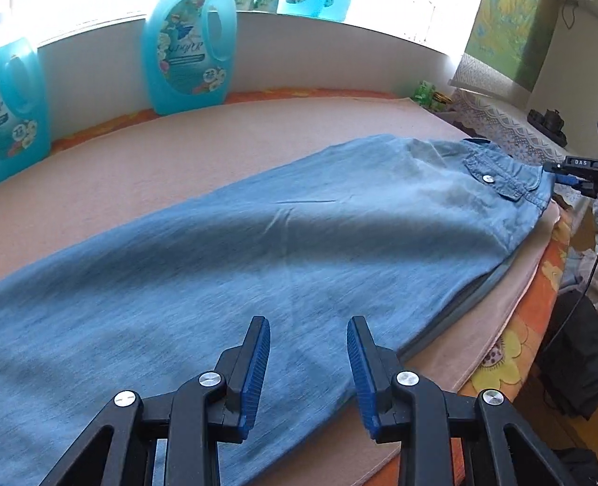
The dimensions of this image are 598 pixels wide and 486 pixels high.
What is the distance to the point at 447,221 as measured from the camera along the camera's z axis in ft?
0.838

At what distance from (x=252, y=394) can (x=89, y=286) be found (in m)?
0.165

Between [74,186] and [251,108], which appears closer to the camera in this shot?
[74,186]

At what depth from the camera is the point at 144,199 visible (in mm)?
251

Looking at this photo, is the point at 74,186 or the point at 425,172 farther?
the point at 425,172

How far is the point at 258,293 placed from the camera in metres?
0.188

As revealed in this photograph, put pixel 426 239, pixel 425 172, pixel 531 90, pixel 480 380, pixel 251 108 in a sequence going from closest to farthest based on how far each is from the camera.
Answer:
pixel 480 380 → pixel 426 239 → pixel 425 172 → pixel 251 108 → pixel 531 90

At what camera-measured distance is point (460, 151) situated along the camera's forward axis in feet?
1.337

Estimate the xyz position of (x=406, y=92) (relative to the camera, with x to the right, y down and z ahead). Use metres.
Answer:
(0.364, -0.520, 0.846)

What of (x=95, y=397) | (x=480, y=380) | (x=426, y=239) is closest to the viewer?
(x=95, y=397)

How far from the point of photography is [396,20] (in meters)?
0.685

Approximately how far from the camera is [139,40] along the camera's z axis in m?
0.353

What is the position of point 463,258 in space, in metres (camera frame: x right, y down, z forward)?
(0.156, 0.014, 0.244)

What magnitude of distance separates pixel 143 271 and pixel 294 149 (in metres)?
0.247

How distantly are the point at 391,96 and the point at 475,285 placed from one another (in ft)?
2.328

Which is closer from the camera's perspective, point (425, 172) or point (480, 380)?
point (480, 380)

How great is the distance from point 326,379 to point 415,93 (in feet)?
3.071

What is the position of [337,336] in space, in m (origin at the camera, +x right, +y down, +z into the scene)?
(0.024, 0.058, 0.172)

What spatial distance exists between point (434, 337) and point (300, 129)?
13.61 inches

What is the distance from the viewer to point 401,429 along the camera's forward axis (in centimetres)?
6.2

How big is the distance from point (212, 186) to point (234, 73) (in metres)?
0.403

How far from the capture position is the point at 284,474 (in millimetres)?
114

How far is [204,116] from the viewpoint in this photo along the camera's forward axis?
413 mm
